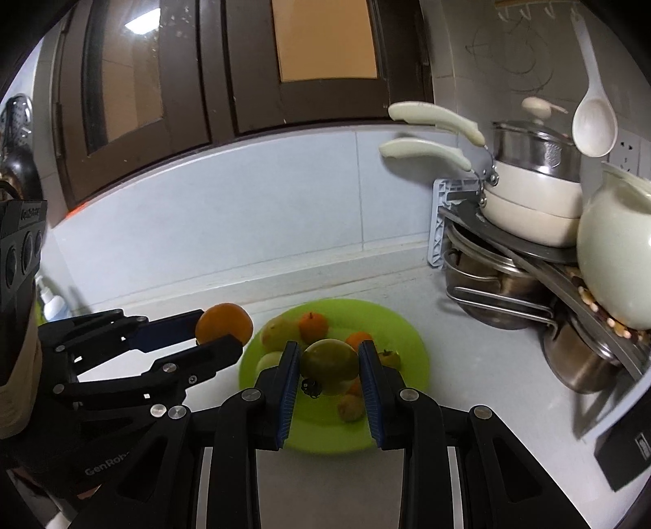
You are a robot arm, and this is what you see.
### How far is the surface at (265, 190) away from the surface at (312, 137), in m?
0.101 m.

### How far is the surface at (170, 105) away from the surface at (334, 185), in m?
0.315 m.

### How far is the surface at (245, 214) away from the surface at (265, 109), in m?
0.176 m.

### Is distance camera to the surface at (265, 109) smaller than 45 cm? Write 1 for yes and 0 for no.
1

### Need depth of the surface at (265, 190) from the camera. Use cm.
33.6 cm.

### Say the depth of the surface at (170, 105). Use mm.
273 mm.

